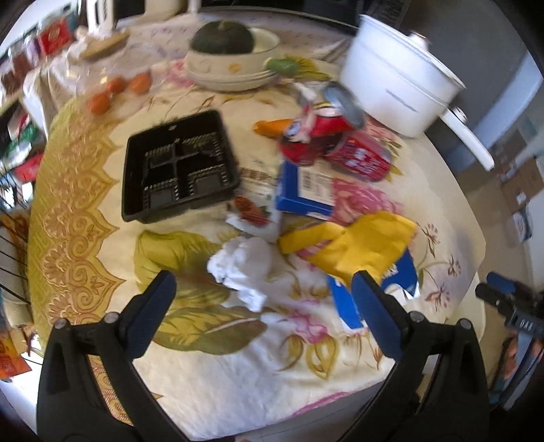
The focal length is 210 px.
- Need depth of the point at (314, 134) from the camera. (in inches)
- 6.2 inches.
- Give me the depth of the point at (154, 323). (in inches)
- 3.0 inches.
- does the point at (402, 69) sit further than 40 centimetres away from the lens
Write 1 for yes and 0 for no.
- 0
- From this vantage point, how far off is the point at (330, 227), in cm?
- 20.0 centimetres.
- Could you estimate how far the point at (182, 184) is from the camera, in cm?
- 19.2 centimetres.
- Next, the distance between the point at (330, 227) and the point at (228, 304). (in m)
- 0.121 metres.
